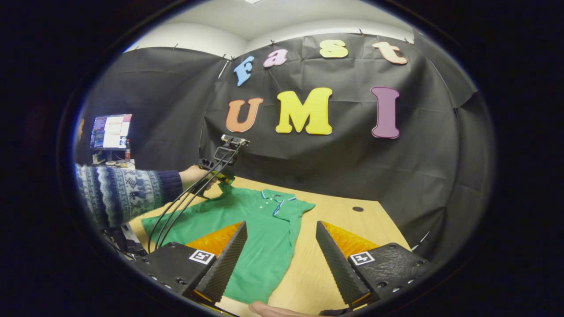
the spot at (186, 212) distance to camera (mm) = 380
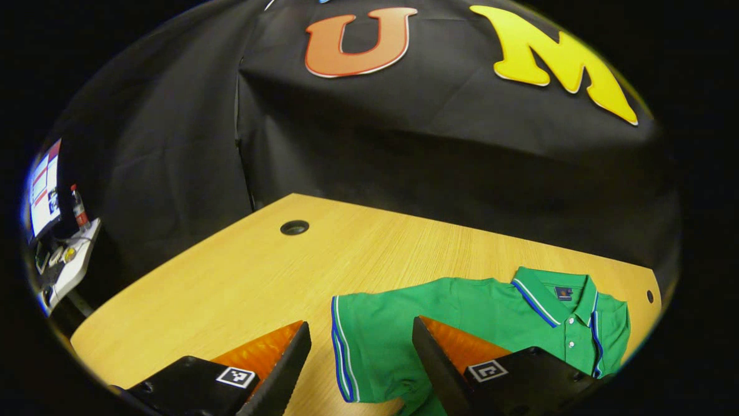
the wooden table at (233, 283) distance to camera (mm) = 200
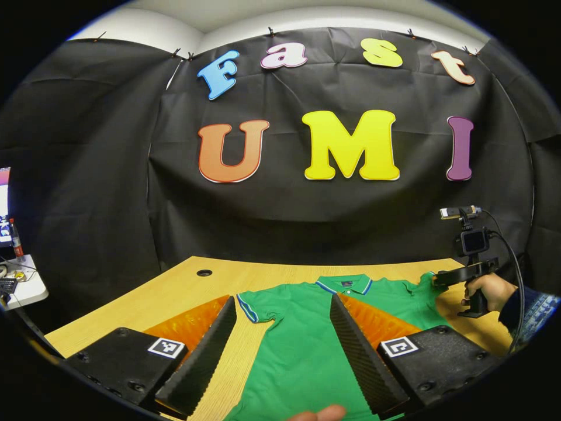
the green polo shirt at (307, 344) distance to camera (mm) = 264
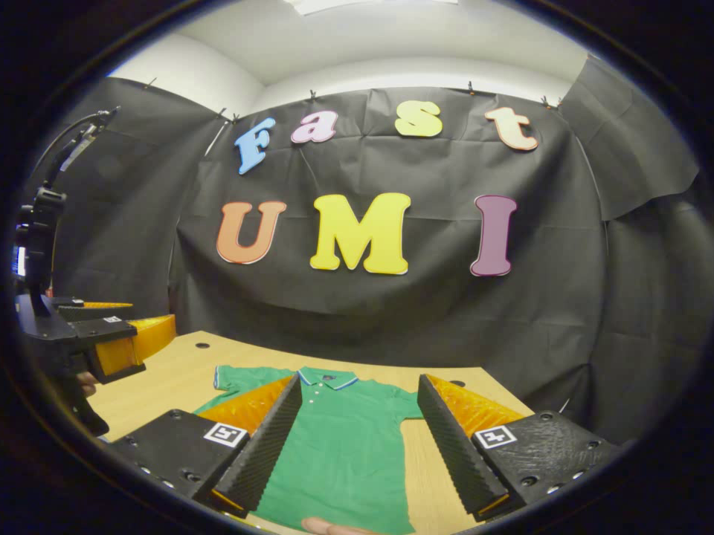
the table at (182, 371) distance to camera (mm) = 470
